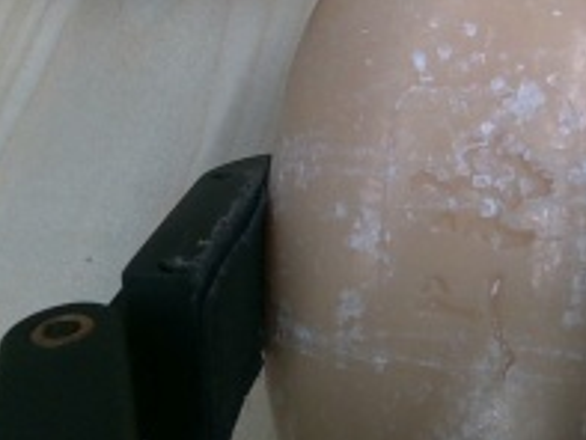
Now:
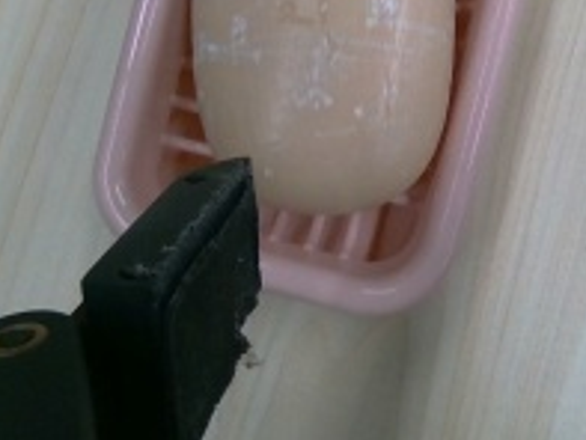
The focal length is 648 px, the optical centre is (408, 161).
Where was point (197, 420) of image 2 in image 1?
on the gripper
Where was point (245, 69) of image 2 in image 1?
moved
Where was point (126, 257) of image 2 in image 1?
on the gripper
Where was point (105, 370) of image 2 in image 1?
on the gripper
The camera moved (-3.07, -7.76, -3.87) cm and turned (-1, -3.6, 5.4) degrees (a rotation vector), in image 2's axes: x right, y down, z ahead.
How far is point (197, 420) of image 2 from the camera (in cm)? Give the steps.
Same point in image 1: it moves with the camera, so can't triangulate
Depth by eye ≈ 7.4 cm
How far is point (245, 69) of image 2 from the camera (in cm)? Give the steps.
Same point in image 1: it moved, so can't triangulate
Depth by eye ≈ 13.2 cm
